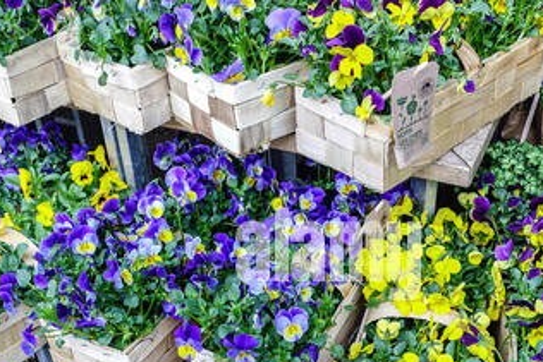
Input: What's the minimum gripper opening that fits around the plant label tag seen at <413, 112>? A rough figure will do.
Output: 4 centimeters
